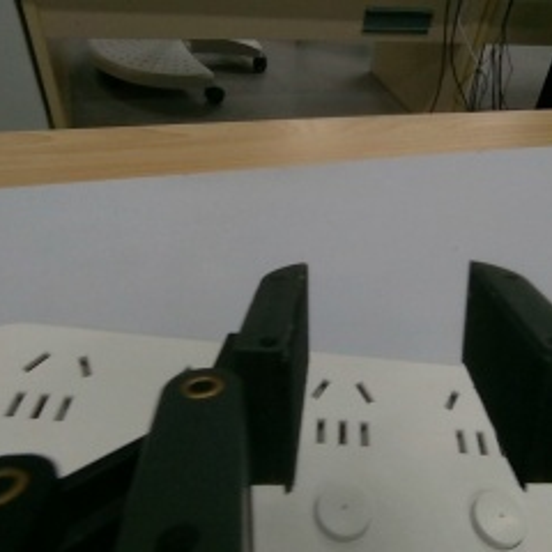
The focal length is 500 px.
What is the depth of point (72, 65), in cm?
173.2
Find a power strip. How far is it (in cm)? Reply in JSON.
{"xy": [47, 389], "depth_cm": 13.9}
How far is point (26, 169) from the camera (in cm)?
29.6
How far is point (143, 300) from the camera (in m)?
0.210
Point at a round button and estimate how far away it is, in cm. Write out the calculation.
Location: (343, 516)
Endpoints: (316, 512), (371, 512)
Size in the image = 371 - 316 = 55 px
Physical size: about 1.4 cm
Depth = focal length * physical size / size in the image = 500 * 1.4 / 55 = 12.7 cm
